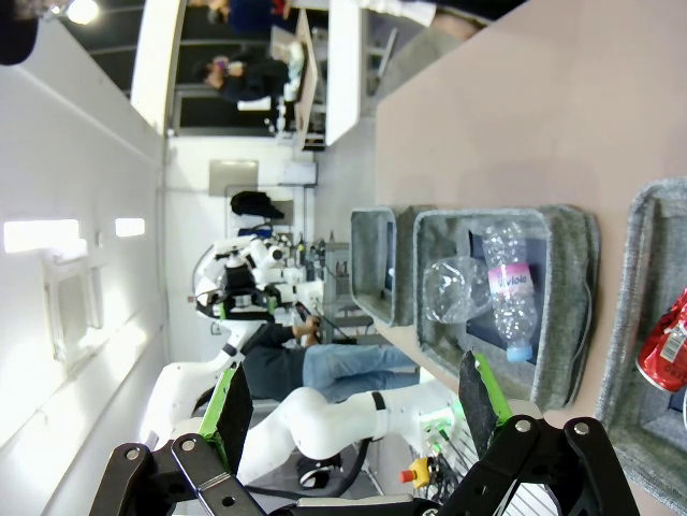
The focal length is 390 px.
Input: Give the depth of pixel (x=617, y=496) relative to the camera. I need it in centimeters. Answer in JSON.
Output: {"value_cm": 6.2}
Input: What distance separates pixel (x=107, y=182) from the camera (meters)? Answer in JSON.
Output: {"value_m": 3.349}
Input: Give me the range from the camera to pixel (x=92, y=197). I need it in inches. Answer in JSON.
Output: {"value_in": 117.7}
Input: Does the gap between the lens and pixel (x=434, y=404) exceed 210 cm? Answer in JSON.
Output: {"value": false}
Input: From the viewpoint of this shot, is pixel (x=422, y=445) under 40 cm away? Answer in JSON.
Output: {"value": false}
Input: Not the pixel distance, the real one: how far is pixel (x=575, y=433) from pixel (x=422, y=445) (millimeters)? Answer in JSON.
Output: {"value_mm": 931}
